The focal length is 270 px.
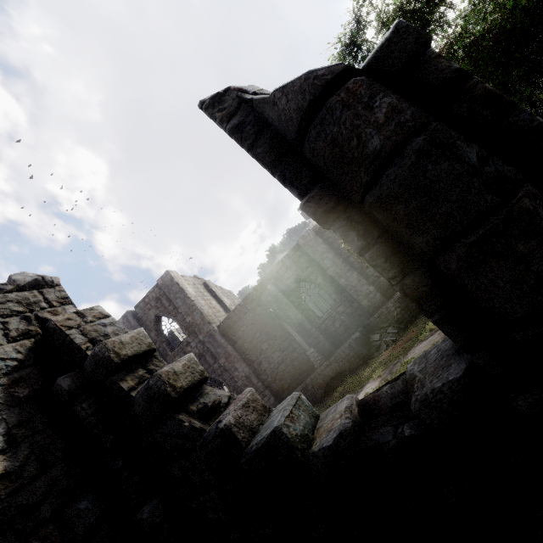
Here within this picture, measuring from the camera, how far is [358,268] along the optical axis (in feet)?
60.0

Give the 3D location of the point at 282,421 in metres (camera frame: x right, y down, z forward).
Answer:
(0.12, 1.61, 2.92)

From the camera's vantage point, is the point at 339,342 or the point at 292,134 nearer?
the point at 292,134

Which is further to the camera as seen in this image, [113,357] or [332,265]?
[332,265]

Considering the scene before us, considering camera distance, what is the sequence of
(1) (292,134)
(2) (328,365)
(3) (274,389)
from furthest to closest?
(3) (274,389) > (2) (328,365) > (1) (292,134)

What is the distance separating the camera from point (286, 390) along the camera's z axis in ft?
61.0

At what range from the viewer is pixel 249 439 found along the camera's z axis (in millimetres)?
3111

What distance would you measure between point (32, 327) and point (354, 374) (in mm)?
13572

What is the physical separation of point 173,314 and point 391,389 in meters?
20.3

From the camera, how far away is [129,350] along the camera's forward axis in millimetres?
4027

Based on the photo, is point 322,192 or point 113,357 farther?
point 113,357

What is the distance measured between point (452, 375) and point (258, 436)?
2.11 metres

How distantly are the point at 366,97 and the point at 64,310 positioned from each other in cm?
576

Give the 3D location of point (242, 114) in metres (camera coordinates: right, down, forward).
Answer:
(-0.26, -1.37, 2.37)

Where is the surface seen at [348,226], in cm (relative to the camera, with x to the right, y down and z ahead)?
(60, -35, 211)

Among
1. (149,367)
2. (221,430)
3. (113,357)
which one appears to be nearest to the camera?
(221,430)

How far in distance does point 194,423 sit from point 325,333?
52.5ft

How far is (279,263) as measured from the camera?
19.5 metres

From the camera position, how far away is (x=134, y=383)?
3814 mm

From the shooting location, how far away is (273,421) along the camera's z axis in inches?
122

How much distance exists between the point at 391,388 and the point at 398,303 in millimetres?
14111

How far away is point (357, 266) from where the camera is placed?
1831 centimetres

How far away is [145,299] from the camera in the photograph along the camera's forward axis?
2188 centimetres
